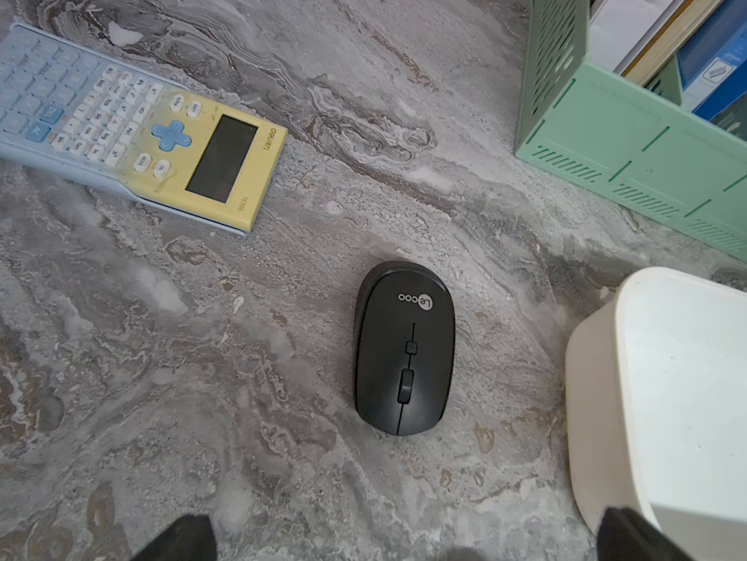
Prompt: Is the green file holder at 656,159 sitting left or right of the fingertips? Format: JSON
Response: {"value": "right"}

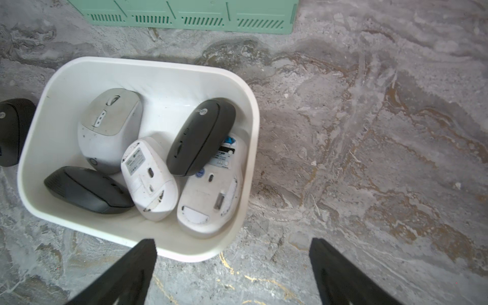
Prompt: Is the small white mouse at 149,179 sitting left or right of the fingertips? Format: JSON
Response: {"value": "left"}

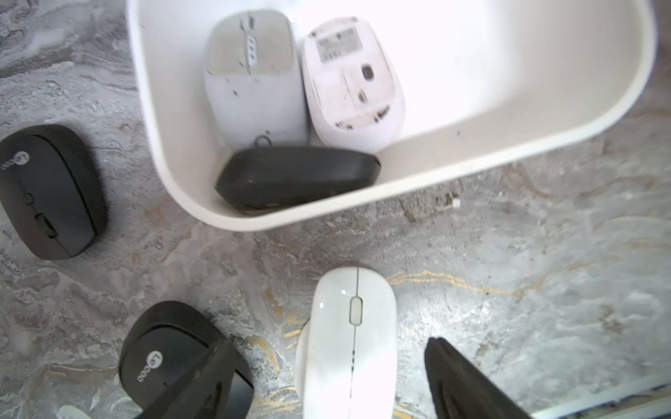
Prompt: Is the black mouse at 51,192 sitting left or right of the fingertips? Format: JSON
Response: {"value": "left"}

